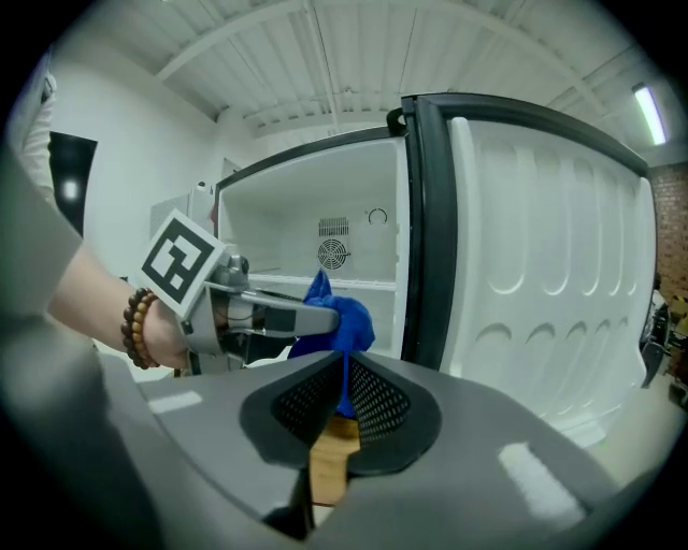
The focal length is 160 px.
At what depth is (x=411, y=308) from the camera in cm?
14.8

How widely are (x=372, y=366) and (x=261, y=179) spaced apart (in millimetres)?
337

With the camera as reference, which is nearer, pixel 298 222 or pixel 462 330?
pixel 462 330

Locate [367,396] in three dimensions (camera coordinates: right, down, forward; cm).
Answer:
(1.3, 7.3, 8.1)

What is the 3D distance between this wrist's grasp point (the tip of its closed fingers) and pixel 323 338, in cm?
6.3

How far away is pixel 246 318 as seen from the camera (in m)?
0.123

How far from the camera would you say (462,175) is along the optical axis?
118 mm

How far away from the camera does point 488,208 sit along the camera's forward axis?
0.370 feet

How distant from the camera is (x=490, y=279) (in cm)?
12.0

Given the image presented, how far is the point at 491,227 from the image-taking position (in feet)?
0.374

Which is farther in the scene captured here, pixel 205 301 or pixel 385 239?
pixel 385 239

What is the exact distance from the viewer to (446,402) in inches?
1.85

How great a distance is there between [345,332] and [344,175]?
25.5 cm

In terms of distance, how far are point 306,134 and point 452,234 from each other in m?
2.883

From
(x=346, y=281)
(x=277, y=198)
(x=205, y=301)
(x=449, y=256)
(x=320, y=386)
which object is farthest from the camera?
(x=277, y=198)

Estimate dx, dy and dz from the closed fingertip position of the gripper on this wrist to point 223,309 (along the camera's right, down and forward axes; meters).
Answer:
(-0.093, -0.022, 0.008)

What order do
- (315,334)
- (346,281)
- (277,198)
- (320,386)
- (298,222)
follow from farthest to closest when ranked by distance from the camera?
(298,222), (277,198), (346,281), (315,334), (320,386)

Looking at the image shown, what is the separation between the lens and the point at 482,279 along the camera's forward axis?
0.405 feet

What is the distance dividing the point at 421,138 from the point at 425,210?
7.0cm

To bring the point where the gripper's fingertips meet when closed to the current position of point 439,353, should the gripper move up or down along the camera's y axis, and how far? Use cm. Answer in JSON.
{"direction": "down", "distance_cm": 2.7}

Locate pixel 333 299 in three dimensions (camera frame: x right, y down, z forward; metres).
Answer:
(-0.012, 0.030, 0.177)

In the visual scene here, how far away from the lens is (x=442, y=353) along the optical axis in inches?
5.40

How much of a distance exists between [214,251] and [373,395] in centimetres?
14.8

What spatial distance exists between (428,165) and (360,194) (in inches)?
10.15

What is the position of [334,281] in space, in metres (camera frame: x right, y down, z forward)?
(-0.017, 0.017, 0.277)

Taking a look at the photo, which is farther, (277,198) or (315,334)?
(277,198)

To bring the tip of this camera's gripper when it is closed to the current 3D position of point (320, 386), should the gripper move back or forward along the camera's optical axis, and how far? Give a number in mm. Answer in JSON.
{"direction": "back", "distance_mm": 27}
